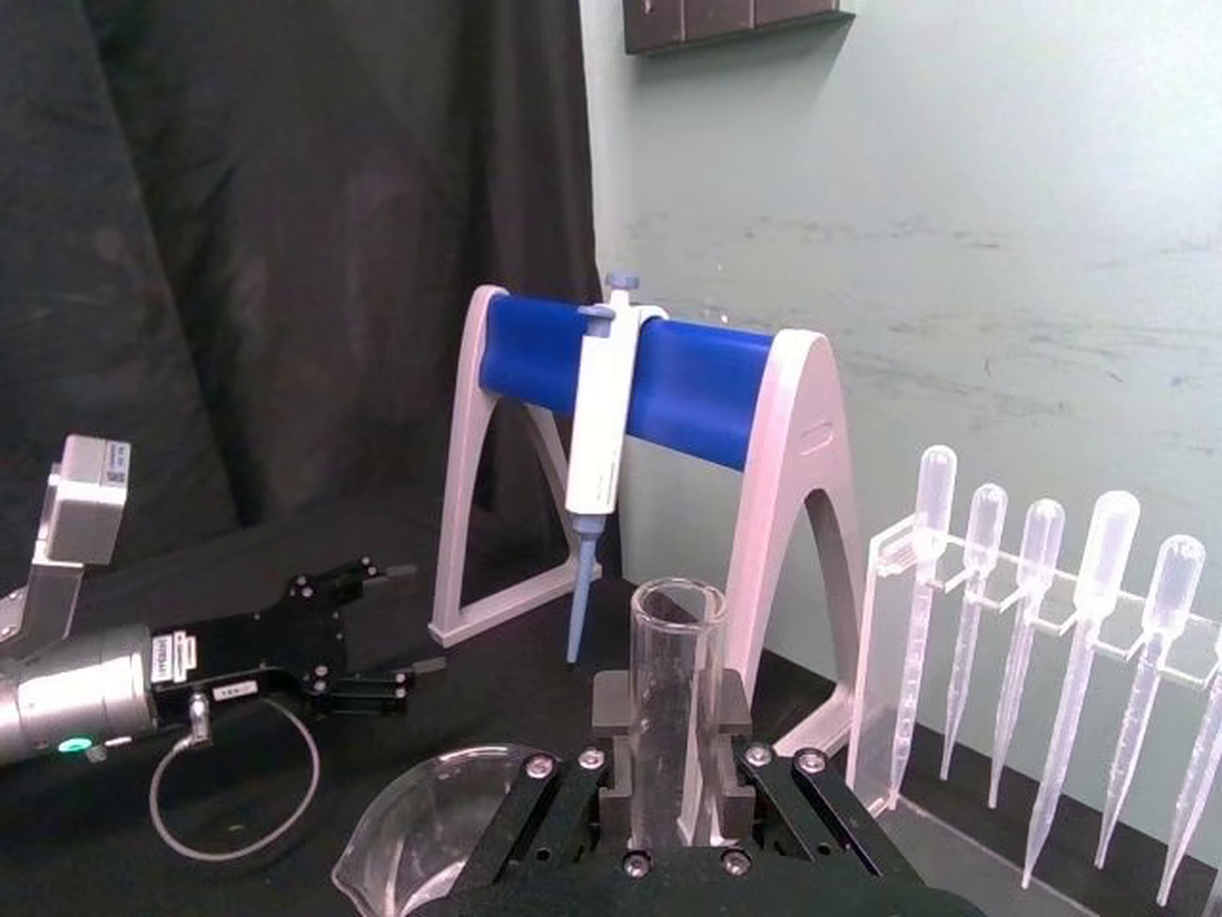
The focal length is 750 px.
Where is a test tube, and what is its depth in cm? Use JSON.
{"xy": [676, 612], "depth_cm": 14.7}
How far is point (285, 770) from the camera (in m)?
0.481
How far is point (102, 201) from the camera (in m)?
0.650
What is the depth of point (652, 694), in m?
0.143
